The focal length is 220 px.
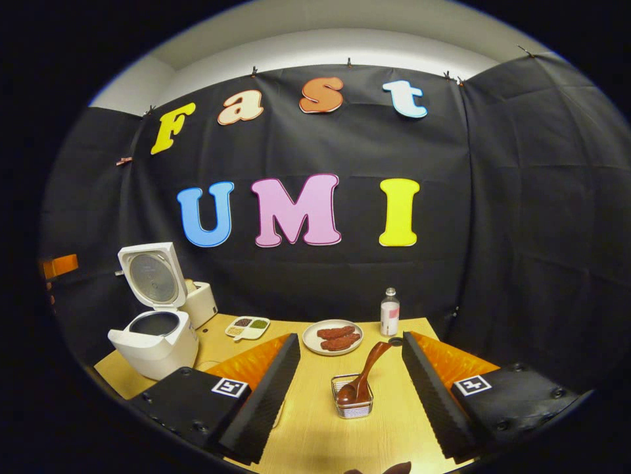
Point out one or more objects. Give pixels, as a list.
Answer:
- chopstick holder [353,408]
- rice cooker [156,329]

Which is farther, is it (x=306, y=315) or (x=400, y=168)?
(x=306, y=315)

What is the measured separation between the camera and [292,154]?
0.787 metres

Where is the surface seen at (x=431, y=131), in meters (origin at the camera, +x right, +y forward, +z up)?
(0.477, 0.700, 0.529)

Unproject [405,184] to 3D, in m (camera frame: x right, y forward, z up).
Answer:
(0.346, 0.746, 0.239)

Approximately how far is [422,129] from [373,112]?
231 millimetres

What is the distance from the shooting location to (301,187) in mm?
799

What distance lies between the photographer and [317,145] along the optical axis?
0.771 metres

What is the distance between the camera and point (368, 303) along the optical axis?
2.691 ft

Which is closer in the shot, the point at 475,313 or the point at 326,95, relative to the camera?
the point at 475,313

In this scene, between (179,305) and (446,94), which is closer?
(179,305)

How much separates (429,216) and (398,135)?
0.405m

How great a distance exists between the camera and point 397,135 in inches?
28.51

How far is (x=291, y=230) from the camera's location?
82.7cm

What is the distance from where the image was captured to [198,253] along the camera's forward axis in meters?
0.895

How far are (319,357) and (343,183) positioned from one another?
2.253 feet

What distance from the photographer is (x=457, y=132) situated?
2.238 ft

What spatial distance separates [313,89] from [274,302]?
1.101m
